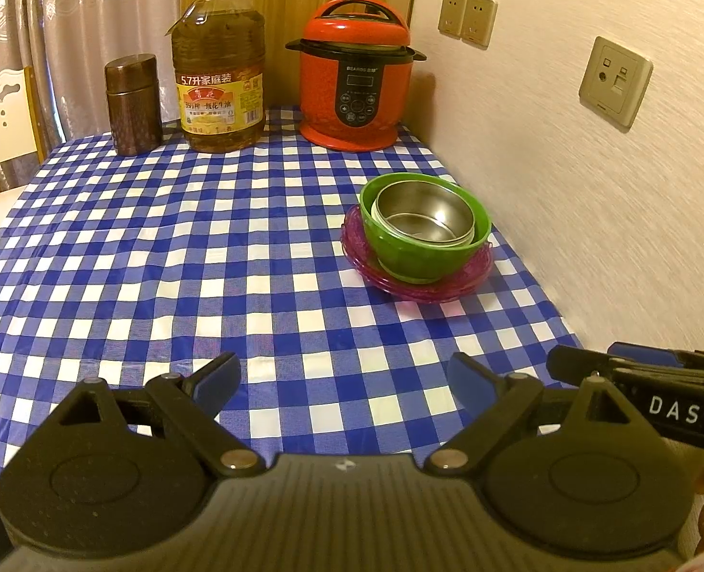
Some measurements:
[INFO] Euclidean the point at (x=85, y=90)–the point at (x=456, y=245) (centimetres): 175.4
[INFO] the point at (x=478, y=302) vs the point at (x=456, y=245) nearer: point at (x=456, y=245)
[INFO] nearer to lens (the point at (x=442, y=213) / the point at (x=173, y=7)): point at (x=442, y=213)
[INFO] the point at (x=257, y=296) depth value (centimetres): 38.8
[INFO] the point at (x=45, y=261) → the point at (x=478, y=302) length (centimetres): 59.4
[INFO] farther from viewpoint the point at (x=85, y=90) vs the point at (x=45, y=261): point at (x=85, y=90)
